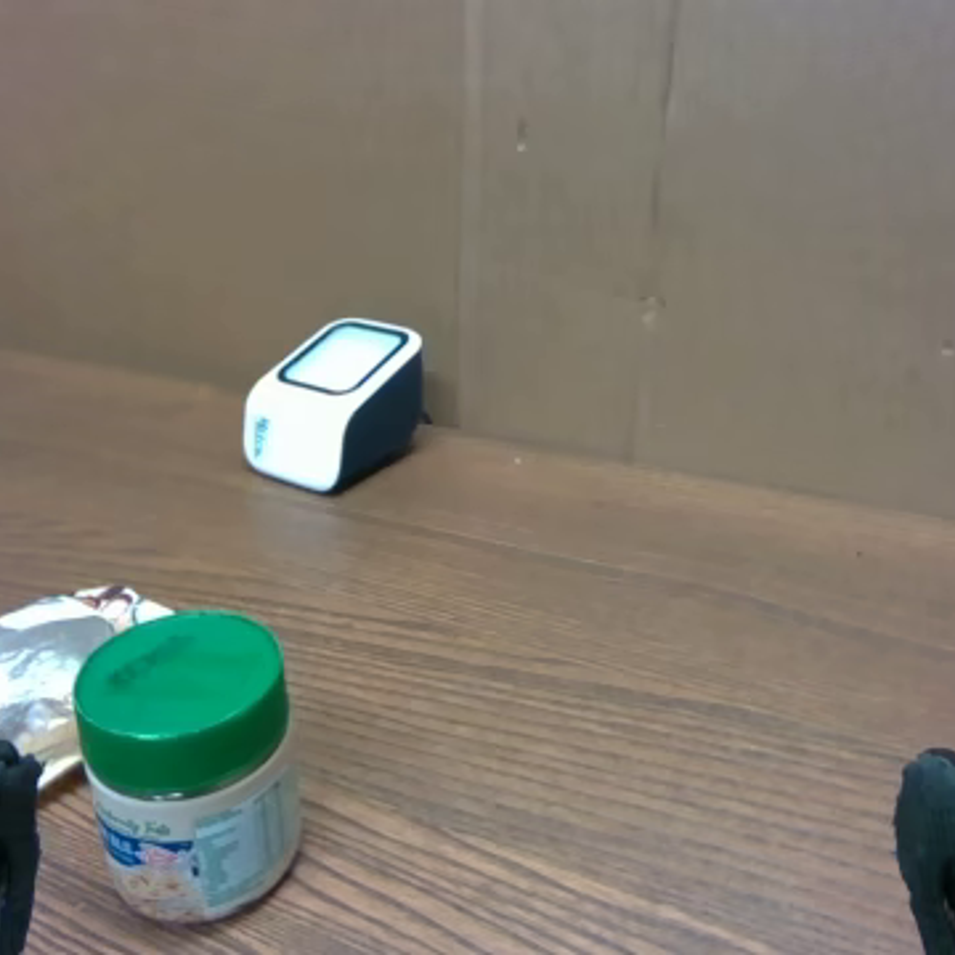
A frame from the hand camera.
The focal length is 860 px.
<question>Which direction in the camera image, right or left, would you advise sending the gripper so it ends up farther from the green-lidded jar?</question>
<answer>Right.</answer>
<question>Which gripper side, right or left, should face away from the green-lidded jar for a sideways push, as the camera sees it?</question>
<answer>Right.</answer>
